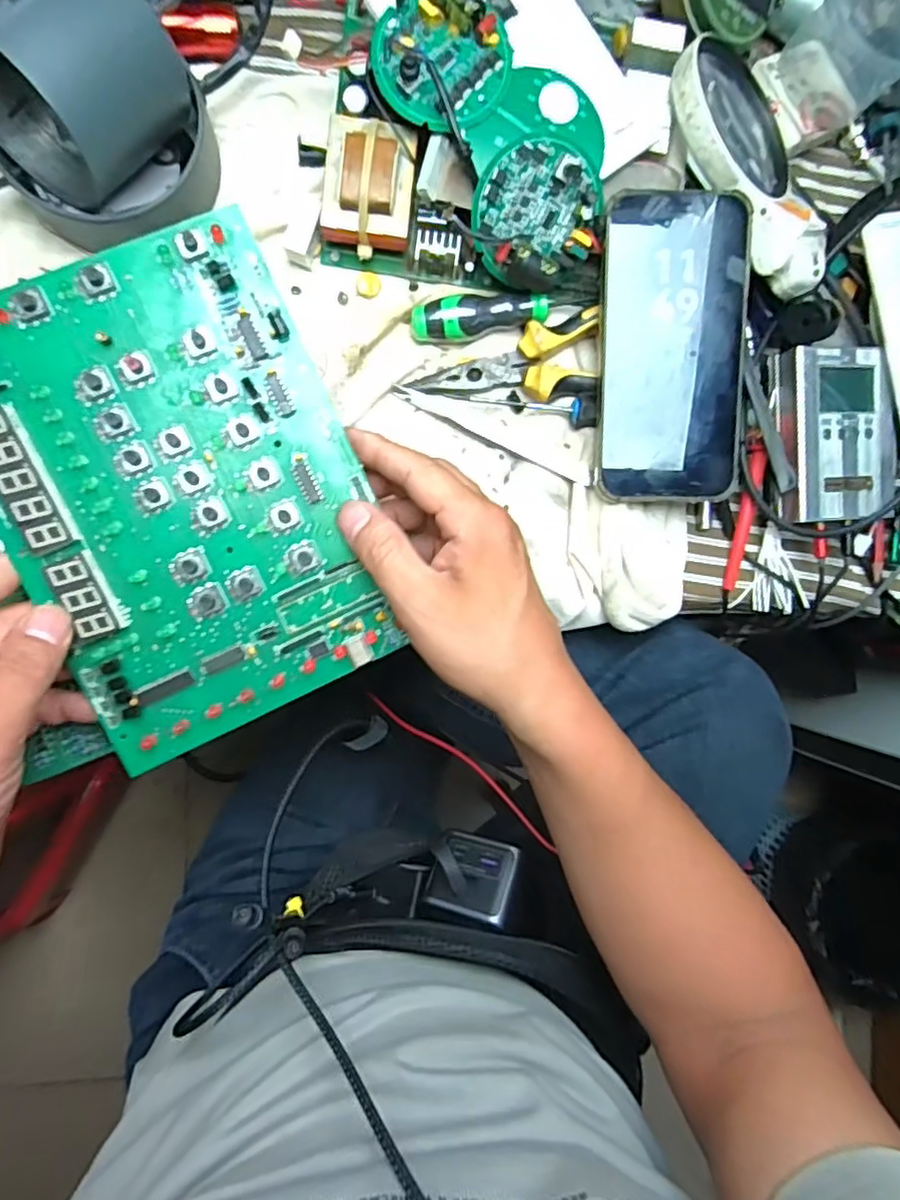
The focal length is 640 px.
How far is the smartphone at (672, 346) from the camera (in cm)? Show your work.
Edge pixels: (680, 191), (666, 500)
Actual size across the line of sight ~ 17.0 cm
Size in the image = sqrt((680 - 666)**2 + (500 - 191)**2) = 309 px
Distance = focal length * actual size / size in the image = 640 * 17.0 / 309 = 35.2 cm
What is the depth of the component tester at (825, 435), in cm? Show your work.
Edge pixels: (827, 347), (843, 523)
Actual size across the line of sight ~ 10.7 cm
Size in the image = sqrt((843 - 827)**2 + (523 - 347)**2) = 177 px
Distance = focal length * actual size / size in the image = 640 * 10.7 / 177 = 38.7 cm
